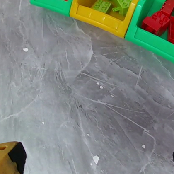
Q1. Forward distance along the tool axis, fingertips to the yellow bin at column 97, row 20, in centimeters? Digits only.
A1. 26.3

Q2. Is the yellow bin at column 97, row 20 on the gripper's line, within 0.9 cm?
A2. No

